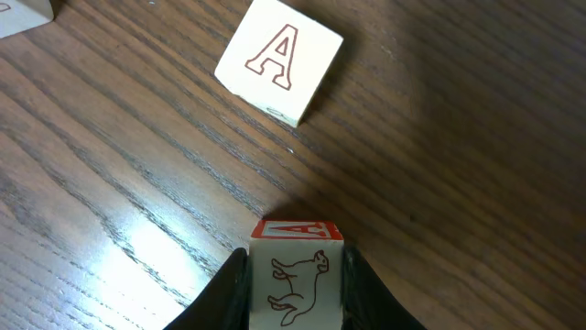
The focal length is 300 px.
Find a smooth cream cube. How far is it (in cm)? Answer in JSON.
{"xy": [281, 49], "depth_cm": 9.1}
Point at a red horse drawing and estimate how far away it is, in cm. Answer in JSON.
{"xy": [298, 302], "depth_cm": 8.6}
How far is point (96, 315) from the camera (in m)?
0.121
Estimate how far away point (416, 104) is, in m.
0.123
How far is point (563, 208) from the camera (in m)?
0.125
